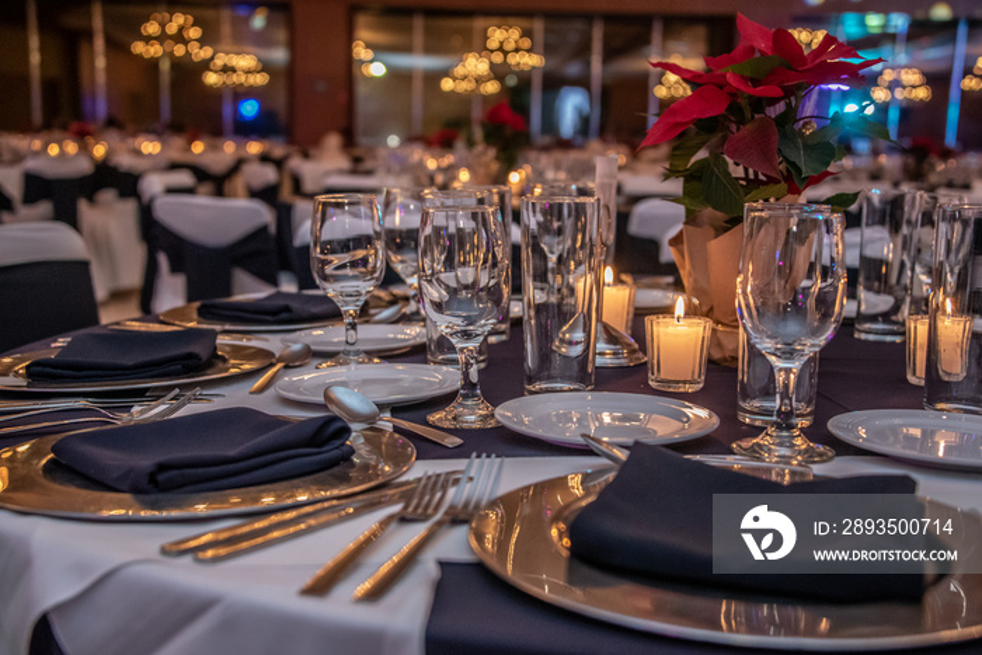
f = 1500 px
does the red flower arrangement in background at [759, 119] sit closer to the lens than the silver fork at [369, 536] does
(yes/no)
no
Which is at less depth: the navy blue folded napkin at [682, 526] or the wine glass at [789, 309]?
the navy blue folded napkin
How far away from the viewer does the spot at [707, 299] sit in feet?
approximately 5.3 feet
Can you see whether the spot at [814, 251] or the spot at [554, 533] is farther from the camera?
the spot at [814, 251]
